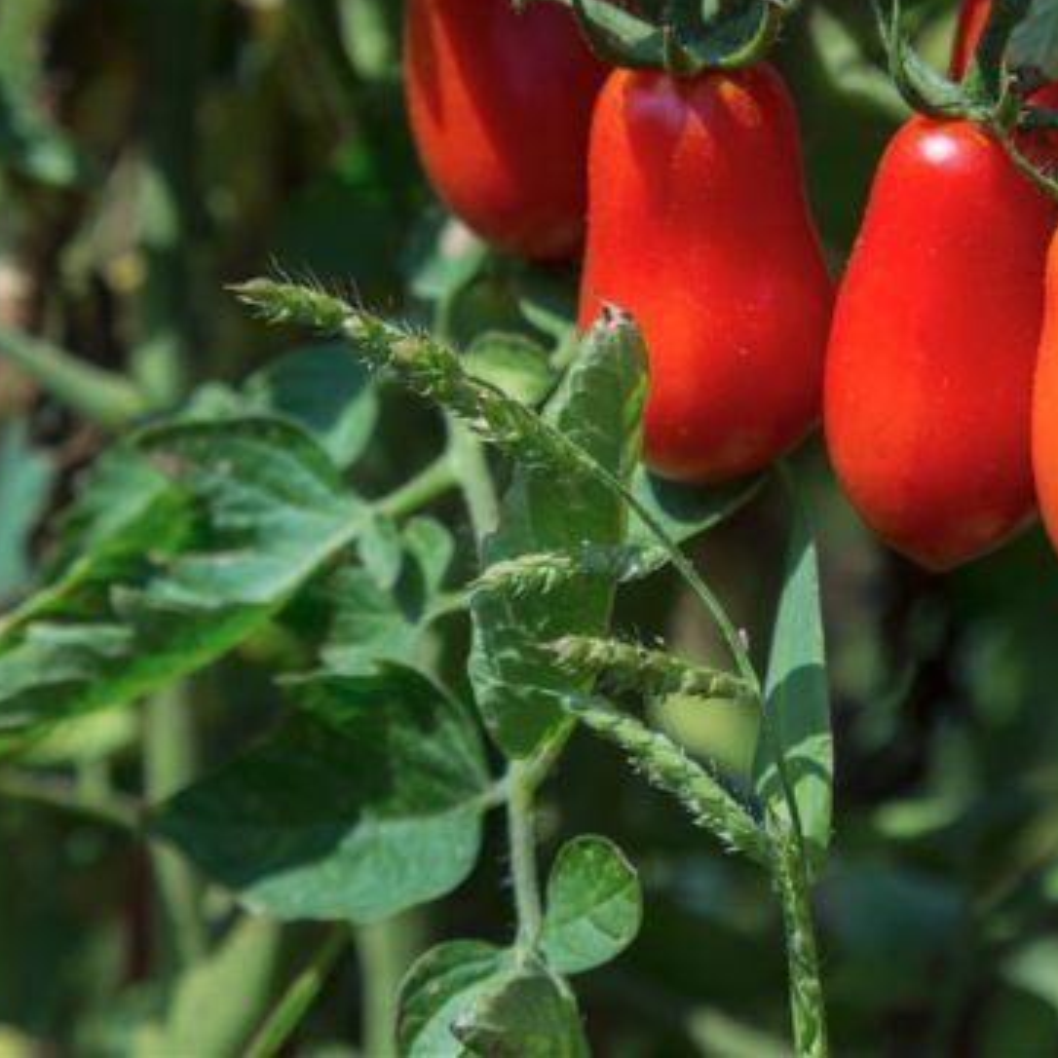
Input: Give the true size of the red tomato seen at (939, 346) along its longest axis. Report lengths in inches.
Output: about 3 in
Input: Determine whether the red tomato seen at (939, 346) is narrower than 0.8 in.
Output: no
